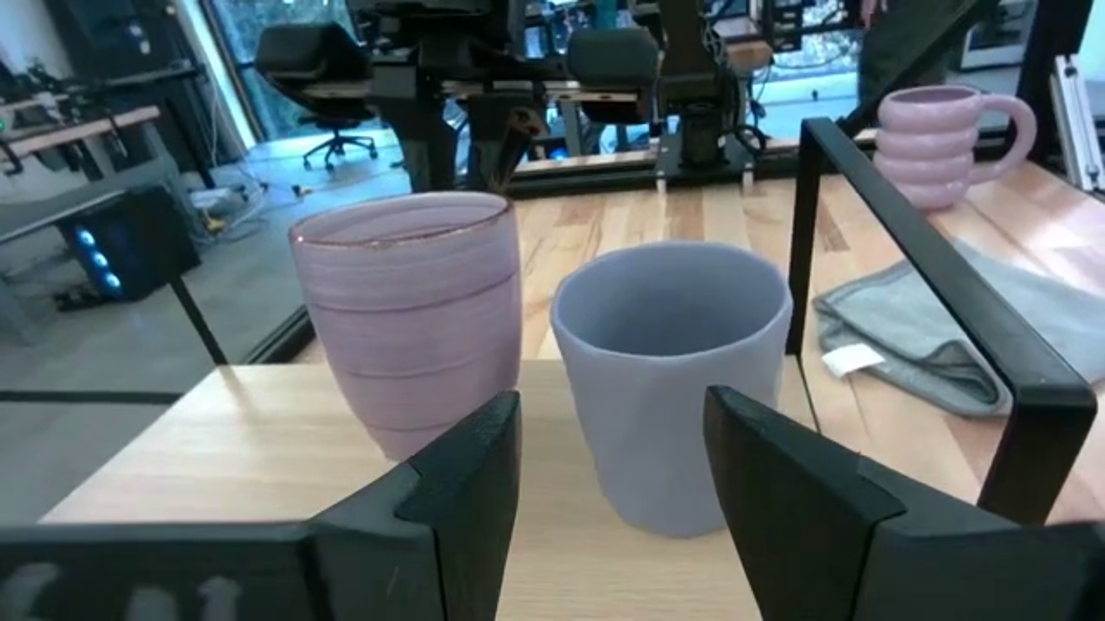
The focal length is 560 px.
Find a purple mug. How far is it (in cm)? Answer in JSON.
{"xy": [408, 257], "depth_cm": 18.8}
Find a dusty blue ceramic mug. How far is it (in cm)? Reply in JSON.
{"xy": [674, 309], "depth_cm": 25.3}
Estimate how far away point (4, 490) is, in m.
1.755
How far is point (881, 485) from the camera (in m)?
0.066
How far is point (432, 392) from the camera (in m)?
0.215
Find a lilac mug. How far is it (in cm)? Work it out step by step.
Position in the image: (929, 114)
Edges: (876, 141), (1025, 154)
Size in pixels = √((1025 - 876)² + (154 - 141)²) = 150 px
True size ≈ 15.0 cm
Depth = focal length × true size / size in pixels = 560 × 15.0 / 150 = 56.0 cm
